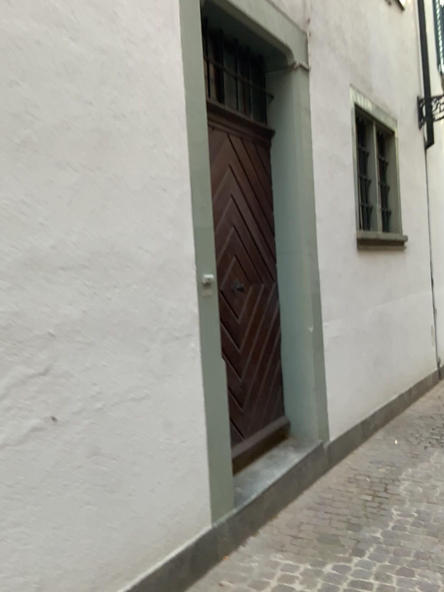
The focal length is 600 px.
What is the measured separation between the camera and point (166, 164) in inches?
108

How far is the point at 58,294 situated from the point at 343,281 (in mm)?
3168

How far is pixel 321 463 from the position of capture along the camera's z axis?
4231mm

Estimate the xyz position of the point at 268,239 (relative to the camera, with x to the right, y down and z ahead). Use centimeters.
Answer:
(34, -41, 430)

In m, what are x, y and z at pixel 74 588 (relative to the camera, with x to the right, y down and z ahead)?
(-0.52, 1.04, 2.16)

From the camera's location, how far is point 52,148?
2.11 meters

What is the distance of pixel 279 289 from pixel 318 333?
0.45 m

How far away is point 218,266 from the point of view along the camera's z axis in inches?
145

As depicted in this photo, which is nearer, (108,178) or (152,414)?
(108,178)

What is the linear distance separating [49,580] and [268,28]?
3.39m

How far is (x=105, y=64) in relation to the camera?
7.77 feet

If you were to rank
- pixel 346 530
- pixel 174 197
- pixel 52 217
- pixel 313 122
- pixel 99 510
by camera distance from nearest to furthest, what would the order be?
pixel 52 217
pixel 99 510
pixel 174 197
pixel 346 530
pixel 313 122

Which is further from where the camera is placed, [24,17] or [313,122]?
[313,122]

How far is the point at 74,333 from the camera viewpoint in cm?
220

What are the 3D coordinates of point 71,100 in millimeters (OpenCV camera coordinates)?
(-560, -729, 2200)

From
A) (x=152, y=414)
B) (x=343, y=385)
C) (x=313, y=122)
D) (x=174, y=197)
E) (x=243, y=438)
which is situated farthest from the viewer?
(x=343, y=385)

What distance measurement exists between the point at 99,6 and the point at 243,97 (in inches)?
69.2

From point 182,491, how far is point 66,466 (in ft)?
2.68

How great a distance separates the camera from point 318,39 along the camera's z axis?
4.66m

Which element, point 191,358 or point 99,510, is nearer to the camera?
point 99,510

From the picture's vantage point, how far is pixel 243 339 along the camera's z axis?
3.93 meters

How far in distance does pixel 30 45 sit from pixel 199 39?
1285 mm

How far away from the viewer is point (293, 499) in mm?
3656
